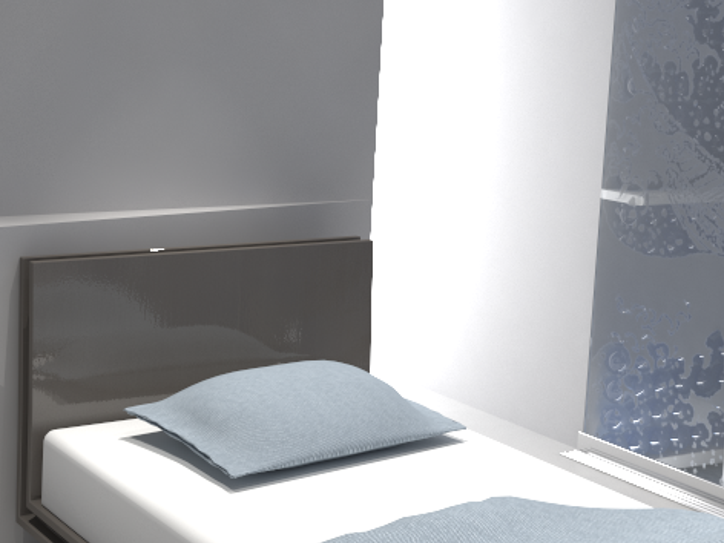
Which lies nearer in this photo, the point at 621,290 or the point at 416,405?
the point at 416,405

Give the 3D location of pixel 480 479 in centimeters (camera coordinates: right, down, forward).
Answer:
(26, 46, 315)

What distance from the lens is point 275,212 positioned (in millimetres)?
3813

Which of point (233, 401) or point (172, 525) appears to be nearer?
point (172, 525)

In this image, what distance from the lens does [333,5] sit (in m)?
3.86

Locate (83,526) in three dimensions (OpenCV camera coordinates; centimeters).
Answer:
(-63, 58, 308)

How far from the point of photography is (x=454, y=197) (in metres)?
5.23

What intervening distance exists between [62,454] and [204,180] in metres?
0.91

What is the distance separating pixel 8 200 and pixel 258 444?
0.92 metres

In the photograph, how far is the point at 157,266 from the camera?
3.41 m

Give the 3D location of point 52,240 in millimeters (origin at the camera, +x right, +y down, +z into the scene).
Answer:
(-763, -75, 3315)

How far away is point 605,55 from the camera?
4.59 m

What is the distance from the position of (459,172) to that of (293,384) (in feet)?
6.99

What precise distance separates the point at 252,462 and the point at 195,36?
4.03 ft

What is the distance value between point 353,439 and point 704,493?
165cm

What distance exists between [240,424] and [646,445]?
1919mm

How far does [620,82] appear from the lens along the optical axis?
452 centimetres

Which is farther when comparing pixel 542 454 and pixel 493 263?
pixel 493 263

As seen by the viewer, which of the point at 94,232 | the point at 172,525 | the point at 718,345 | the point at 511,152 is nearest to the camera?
the point at 172,525

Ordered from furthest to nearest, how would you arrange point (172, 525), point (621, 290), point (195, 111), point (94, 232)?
1. point (621, 290)
2. point (195, 111)
3. point (94, 232)
4. point (172, 525)

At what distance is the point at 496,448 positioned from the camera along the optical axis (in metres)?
3.38

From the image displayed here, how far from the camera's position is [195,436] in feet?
10.1

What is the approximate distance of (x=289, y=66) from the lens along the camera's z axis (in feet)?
12.5
